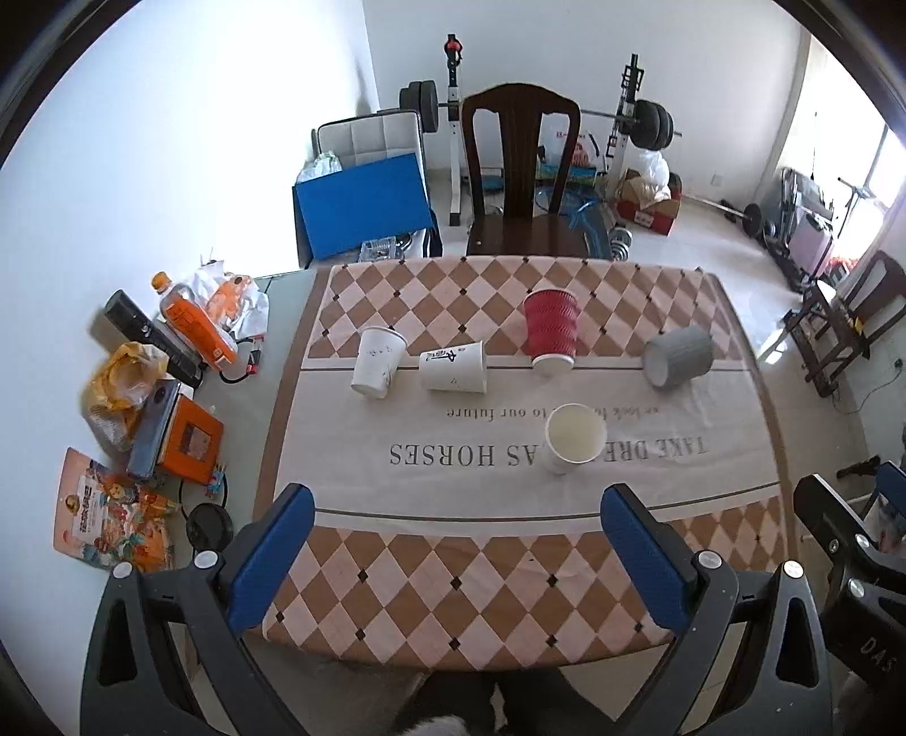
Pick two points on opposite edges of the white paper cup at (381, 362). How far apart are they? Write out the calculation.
Real span ≈ 6.0 cm
Edge pixels: (357, 358), (397, 366)
Span in the image = sqrt((397 - 357)^2 + (366 - 358)^2) = 41 px
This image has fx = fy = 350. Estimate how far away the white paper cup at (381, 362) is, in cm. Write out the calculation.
Depth = focal length * real span / span in the image = 350 * 6.0 / 41 = 51.2 cm
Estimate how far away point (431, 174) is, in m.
2.145
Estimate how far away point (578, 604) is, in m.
0.363
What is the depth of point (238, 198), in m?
0.683
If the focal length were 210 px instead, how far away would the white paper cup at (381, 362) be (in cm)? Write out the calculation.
Depth = focal length * real span / span in the image = 210 * 6.0 / 41 = 30.7 cm
